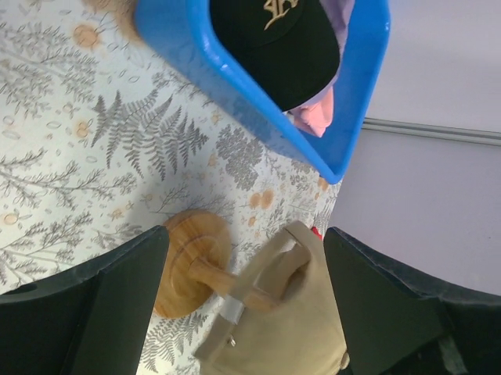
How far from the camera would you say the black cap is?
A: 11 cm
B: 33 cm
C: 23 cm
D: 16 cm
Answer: B
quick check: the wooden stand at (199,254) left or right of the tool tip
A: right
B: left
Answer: B
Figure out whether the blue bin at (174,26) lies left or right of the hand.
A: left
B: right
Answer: A
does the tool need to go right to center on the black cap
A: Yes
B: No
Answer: A
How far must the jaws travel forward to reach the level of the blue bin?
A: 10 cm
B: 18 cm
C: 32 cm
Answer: B
